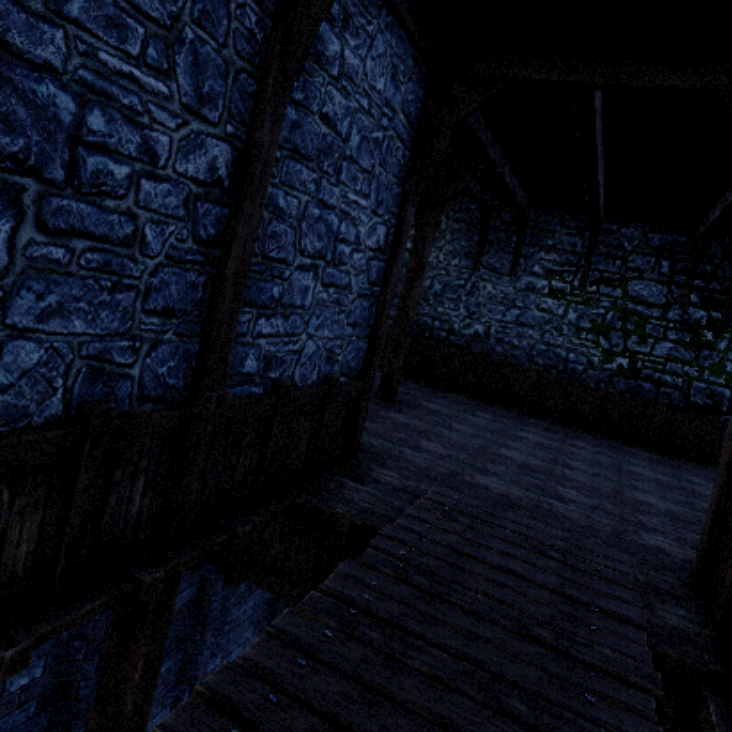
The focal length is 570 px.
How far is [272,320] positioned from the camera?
4808mm

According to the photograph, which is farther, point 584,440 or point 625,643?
point 584,440

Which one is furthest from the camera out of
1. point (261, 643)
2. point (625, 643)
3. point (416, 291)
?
point (416, 291)

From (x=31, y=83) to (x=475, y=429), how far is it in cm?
942

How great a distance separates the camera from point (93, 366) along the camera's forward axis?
10.6ft

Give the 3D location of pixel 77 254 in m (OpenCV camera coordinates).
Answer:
(-1.51, -0.59, 2.90)

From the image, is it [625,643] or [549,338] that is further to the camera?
[549,338]

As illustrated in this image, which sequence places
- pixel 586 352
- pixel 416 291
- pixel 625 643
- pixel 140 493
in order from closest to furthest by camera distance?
1. pixel 140 493
2. pixel 625 643
3. pixel 416 291
4. pixel 586 352

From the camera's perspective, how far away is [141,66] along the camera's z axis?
9.45 feet

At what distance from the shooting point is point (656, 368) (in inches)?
538

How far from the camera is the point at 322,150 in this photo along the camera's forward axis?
4.76 metres

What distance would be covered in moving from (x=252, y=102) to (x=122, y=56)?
3.75 feet

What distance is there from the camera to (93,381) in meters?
3.26

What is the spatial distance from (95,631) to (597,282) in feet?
41.4

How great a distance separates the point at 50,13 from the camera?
7.77 ft

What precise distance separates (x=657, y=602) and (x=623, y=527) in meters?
1.95

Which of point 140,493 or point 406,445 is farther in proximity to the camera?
point 406,445

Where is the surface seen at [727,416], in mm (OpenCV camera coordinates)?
(8042, 1055, 13182)

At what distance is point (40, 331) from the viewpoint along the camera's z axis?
112 inches

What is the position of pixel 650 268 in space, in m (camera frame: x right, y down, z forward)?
(6.75, -2.36, 13.55)

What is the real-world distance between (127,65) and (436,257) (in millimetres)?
13182

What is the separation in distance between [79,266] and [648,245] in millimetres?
13645

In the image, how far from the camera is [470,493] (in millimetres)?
6637
